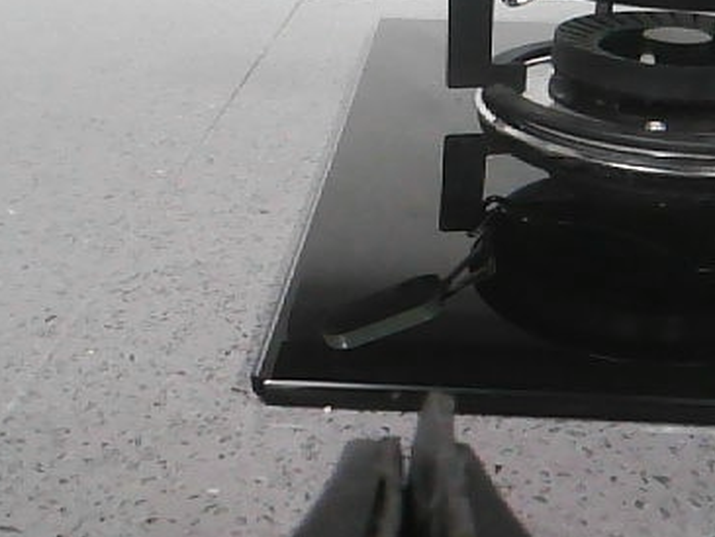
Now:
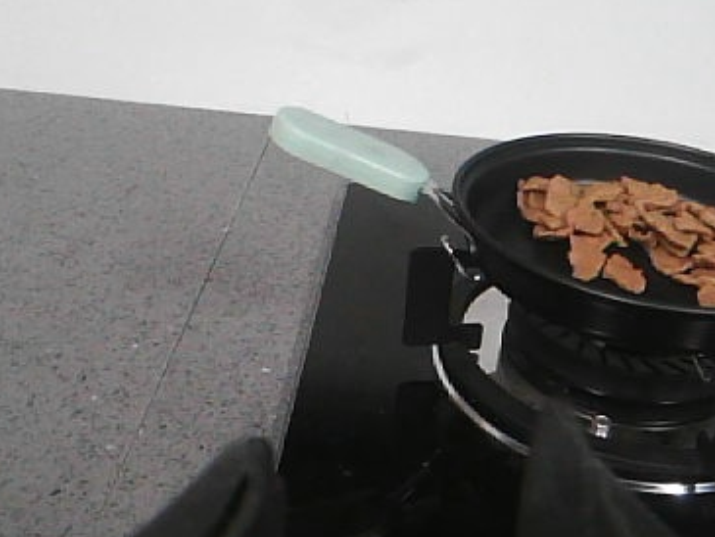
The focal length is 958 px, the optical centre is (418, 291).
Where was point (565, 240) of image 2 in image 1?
out of view
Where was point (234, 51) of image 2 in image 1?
out of view
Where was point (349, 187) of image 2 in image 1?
[381, 25]
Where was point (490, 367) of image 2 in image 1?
[537, 103]
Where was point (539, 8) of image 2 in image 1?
out of view
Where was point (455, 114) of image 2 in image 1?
out of view
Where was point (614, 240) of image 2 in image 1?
out of view
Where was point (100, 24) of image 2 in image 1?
out of view
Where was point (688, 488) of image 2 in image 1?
out of view
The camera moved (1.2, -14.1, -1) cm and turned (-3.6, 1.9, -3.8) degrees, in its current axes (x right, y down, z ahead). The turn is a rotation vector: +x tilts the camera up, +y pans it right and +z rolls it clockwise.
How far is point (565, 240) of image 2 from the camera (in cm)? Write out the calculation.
Match in image 1: out of view, so can't triangulate
Estimated depth: about 42.0 cm
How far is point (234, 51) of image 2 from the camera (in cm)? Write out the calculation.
Match in image 1: out of view, so can't triangulate
Estimated depth: about 66.4 cm
